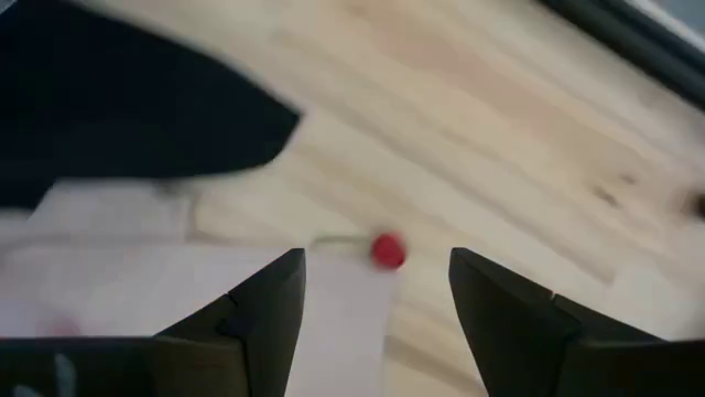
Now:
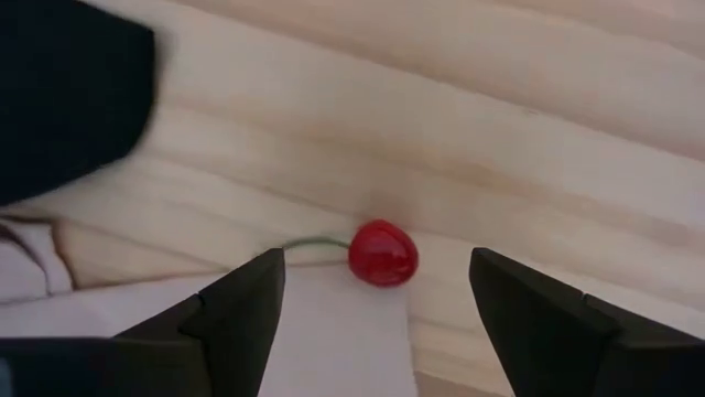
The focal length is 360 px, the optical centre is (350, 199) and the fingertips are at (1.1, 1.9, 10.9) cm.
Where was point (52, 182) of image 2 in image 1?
[206, 170]
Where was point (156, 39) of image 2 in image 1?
[297, 119]
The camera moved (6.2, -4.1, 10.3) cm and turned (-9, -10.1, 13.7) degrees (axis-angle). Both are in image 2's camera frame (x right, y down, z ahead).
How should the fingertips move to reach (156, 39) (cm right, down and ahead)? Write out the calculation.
Match in image 1: (297, 119)
Lens distortion: small
With the camera's turn undone = (297, 119) rotated by (9, 10.1, -13.7) degrees = (335, 67)
Disparity in x = 335 − 156 = 179 px
Pixels from centre = 335 − 350 = -15 px
Depth = (focal length × move right − pixels from centre × move ahead) ÷ disparity = (360 × 6.2 − (-15) × 10.3) ÷ 179 = (2232 − (-154.5)) ÷ 179 = 2386.5 ÷ 179 = 13.3 cm
Right of the camera = (x − centre x) × depth ÷ focal length = (156 − 350) × 13.3 ÷ 360 = -7.2 cm
Down from the camera = (y − centre y) × depth ÷ focal length = (39 − 199) × 13.3 ÷ 360 = -5.9 cm
From the fingertips = (right, down, depth) − fingertips = (-7.2, -5.9, 13.3) − (1.1, 1.9, 10.9) = (-8.3, -7.8, 2.4) cm
Between the fingers? no
